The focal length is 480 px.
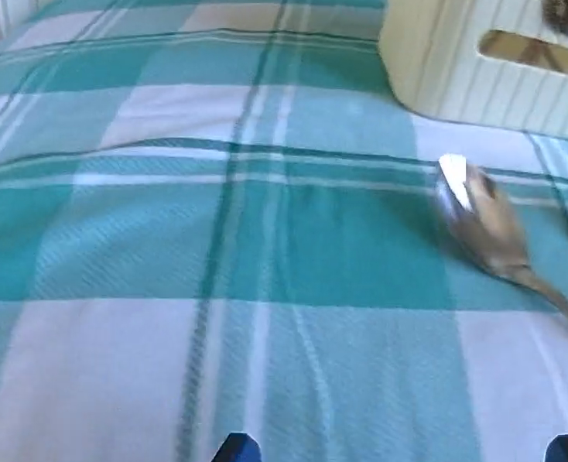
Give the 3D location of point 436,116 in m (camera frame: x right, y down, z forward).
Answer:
(0.089, -0.072, 0.277)

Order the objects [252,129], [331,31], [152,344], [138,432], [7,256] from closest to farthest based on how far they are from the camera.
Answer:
[138,432] < [152,344] < [7,256] < [252,129] < [331,31]

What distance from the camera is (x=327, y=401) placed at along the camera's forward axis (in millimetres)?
149

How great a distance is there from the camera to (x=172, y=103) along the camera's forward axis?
0.919 feet

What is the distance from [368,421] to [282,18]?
0.350 m

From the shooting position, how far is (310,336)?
167mm

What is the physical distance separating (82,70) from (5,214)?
15.1 cm

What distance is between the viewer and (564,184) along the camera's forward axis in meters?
0.242

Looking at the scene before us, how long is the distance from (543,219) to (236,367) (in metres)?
0.169

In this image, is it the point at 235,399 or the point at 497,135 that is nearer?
the point at 235,399

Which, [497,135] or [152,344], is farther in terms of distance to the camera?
[497,135]

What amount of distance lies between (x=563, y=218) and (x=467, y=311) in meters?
0.095

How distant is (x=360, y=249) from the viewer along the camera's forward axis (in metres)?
0.198

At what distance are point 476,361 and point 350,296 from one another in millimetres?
54

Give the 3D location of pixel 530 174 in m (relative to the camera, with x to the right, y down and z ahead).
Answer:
(0.137, -0.036, 0.246)

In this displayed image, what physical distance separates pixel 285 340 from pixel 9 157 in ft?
0.661

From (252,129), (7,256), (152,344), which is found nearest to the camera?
(152,344)

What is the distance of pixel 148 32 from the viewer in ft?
1.201

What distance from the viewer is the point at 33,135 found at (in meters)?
0.262

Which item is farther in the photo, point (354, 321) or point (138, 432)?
point (354, 321)

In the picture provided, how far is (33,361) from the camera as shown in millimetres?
158

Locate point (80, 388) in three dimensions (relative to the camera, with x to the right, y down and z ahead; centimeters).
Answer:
(-7.4, 5.0, 15.1)

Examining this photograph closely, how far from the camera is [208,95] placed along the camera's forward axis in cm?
28.6
